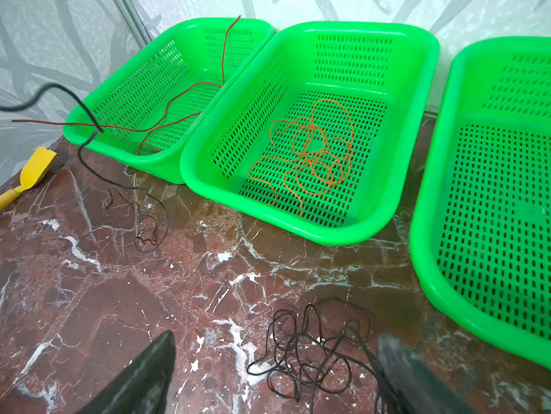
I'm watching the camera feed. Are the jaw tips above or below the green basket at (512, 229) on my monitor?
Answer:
below
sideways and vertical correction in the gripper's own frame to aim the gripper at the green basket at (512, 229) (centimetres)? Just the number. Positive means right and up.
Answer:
(29.0, -5.8)
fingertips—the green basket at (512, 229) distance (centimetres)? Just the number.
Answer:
34.3
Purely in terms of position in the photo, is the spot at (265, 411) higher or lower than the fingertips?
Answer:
lower
